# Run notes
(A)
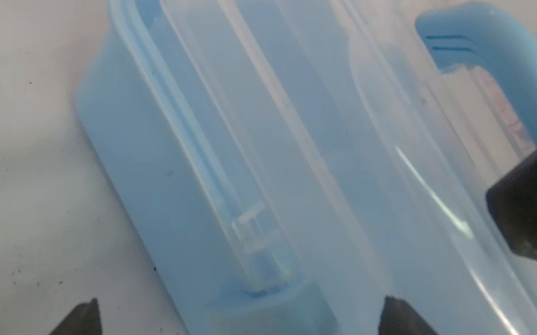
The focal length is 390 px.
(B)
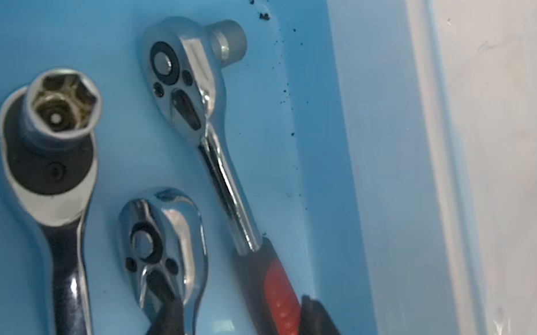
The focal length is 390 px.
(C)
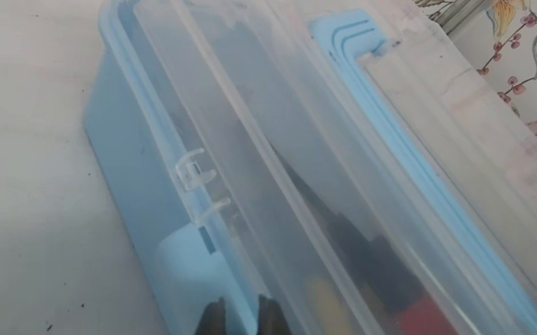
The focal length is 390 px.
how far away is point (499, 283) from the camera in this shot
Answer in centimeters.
~11.7 cm

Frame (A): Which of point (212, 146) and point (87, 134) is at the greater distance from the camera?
Point (87, 134)

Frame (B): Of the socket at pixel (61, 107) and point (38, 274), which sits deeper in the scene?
Point (38, 274)

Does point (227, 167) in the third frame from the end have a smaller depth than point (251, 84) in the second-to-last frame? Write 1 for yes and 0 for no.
1

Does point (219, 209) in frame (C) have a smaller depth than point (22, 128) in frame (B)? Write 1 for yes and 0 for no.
0

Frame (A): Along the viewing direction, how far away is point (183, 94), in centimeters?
~11.9 cm

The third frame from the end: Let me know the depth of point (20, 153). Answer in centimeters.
~15.0 cm

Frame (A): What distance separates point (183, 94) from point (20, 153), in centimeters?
~8.0 cm

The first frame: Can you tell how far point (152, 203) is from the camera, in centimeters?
~15.2 cm

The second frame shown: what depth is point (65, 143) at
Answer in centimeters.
~9.6 cm

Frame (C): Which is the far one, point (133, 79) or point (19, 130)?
Point (19, 130)

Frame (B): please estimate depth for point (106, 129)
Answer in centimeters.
~13.0 cm

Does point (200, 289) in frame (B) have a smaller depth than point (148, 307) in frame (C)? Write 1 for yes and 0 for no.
1

